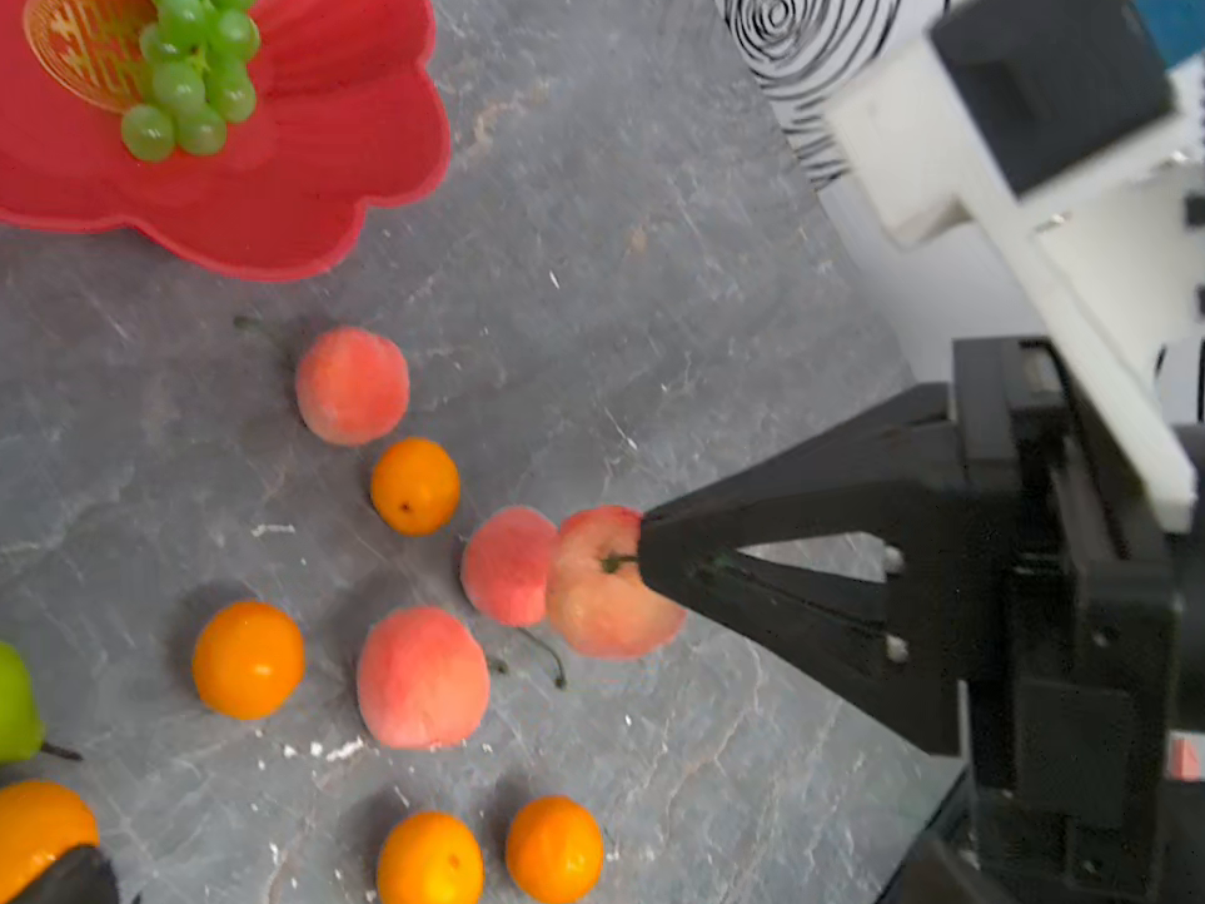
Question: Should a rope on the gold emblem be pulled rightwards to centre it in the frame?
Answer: yes

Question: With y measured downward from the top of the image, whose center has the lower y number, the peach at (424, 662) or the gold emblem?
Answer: the gold emblem

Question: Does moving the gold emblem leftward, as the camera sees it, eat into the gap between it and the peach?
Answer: no

